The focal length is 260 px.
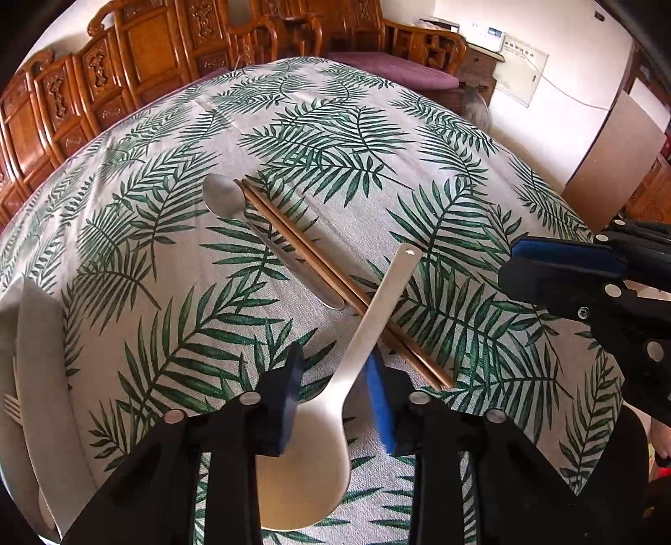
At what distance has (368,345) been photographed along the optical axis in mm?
116

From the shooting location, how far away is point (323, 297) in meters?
0.14

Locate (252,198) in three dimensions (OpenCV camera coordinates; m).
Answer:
(-0.061, -0.064, 0.177)

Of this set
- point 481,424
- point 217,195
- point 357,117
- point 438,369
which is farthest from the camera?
point 357,117

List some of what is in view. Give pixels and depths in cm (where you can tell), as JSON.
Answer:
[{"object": "pale grey utensil tray", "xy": [40, 377]}, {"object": "metal spoon", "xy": [225, 196], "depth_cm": 17.3}, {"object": "cream plastic spoon", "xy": [331, 424], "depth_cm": 10.3}, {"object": "light-coloured fork", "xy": [13, 409]}]

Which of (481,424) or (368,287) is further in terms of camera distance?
(368,287)

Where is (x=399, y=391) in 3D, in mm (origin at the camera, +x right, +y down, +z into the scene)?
(23, 38, 84)

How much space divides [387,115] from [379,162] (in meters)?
0.12

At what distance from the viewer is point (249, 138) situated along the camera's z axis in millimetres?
228

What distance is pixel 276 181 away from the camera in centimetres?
19.1

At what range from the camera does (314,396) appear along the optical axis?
119 millimetres

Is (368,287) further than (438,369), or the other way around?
(368,287)

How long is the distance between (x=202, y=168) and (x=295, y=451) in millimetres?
239

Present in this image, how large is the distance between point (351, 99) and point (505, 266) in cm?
32.0

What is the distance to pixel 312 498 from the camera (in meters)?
0.08

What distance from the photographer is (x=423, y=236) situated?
0.17 meters

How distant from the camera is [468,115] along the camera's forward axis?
1.12 meters

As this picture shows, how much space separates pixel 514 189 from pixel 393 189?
0.15 m
